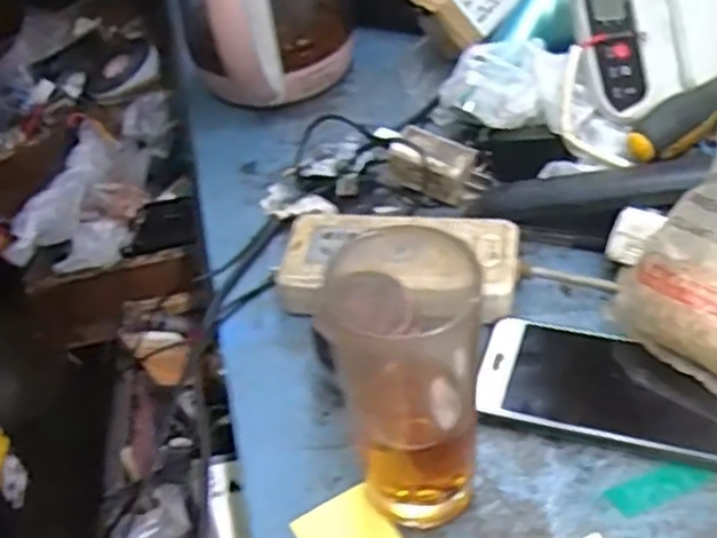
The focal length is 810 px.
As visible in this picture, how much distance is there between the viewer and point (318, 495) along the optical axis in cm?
43.1

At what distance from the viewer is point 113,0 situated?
4.186 feet

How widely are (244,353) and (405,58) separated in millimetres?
377

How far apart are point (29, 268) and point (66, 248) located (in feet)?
0.142

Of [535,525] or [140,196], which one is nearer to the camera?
[535,525]

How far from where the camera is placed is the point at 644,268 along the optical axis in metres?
0.447

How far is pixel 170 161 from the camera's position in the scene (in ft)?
3.117

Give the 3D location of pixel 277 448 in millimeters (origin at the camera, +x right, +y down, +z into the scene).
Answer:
(-46, 102, 455)

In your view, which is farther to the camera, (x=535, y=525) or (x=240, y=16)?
(x=240, y=16)

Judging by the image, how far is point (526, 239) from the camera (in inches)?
21.81

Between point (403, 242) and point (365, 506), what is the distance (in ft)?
0.511

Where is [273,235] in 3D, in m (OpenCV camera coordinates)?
(-0.062, -0.024, 0.603)

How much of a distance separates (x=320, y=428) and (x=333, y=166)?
0.231 m

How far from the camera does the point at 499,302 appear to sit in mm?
485

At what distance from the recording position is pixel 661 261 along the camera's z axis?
0.438m

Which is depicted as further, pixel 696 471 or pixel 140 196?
pixel 140 196

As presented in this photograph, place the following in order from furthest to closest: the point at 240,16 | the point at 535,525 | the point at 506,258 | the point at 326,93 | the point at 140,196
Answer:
the point at 140,196
the point at 326,93
the point at 240,16
the point at 506,258
the point at 535,525

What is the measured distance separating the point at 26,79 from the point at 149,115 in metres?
0.347

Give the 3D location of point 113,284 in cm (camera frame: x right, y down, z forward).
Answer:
(-22.7, 1.6, 76.8)

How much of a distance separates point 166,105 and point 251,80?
0.324 m

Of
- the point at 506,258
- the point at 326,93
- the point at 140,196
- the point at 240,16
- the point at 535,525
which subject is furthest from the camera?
the point at 140,196

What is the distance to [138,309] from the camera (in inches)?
26.94

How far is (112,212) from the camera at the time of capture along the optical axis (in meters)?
0.863
